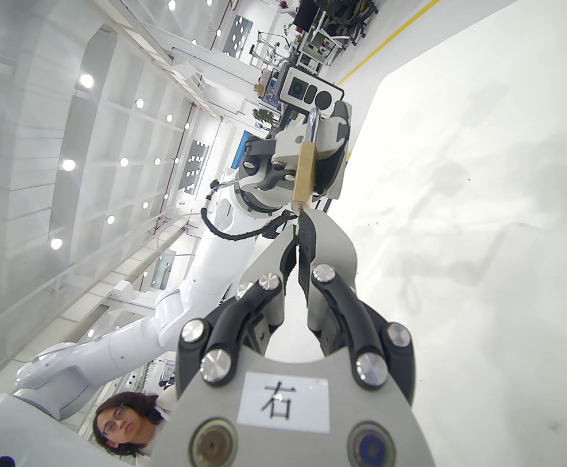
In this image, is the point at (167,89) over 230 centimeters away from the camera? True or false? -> True.
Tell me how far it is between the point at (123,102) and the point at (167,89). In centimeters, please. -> Approx. 140.7 centimeters.
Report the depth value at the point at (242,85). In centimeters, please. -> Approx. 477.4 centimeters.
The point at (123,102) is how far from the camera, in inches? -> Approx. 145.2 inches.
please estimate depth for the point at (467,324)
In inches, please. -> Approx. 7.7 inches.
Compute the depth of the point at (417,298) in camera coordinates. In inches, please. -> Approx. 10.2 inches.
